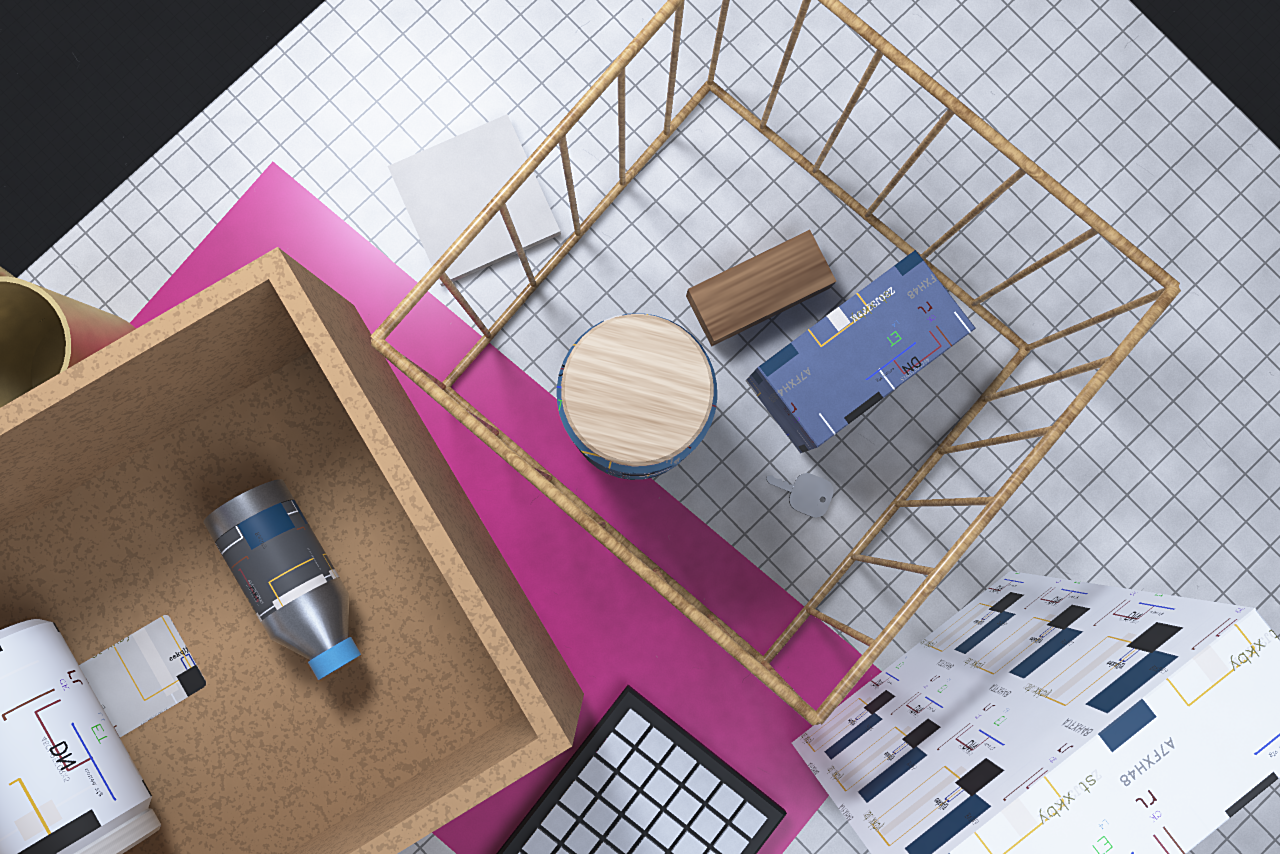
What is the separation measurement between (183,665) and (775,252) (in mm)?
470

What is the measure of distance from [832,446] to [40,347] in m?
0.530

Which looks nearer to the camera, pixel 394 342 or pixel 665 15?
pixel 665 15

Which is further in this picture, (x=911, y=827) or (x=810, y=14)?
(x=810, y=14)

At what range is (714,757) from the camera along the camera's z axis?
740mm

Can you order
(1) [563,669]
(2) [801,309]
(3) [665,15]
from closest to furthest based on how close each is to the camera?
(3) [665,15], (1) [563,669], (2) [801,309]

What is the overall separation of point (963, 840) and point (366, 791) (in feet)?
1.394

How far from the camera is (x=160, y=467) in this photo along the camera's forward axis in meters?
0.759

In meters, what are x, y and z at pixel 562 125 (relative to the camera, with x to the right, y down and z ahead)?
(-0.038, -0.147, 0.561)

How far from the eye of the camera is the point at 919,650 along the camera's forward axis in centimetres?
74.2

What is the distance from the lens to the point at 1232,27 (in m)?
1.418

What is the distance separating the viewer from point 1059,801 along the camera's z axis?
0.459 m

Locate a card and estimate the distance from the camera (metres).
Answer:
[143, 675], 0.748 metres

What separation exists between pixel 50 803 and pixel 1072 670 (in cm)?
56.3

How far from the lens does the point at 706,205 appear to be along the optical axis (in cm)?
78.0

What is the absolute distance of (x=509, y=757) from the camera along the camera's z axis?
0.584 meters

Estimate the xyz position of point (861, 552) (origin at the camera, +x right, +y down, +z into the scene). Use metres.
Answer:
(0.146, 0.083, 0.757)

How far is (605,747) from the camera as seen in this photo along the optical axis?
73.5 centimetres

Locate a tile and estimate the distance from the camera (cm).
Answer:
(462,191), 76.9 cm
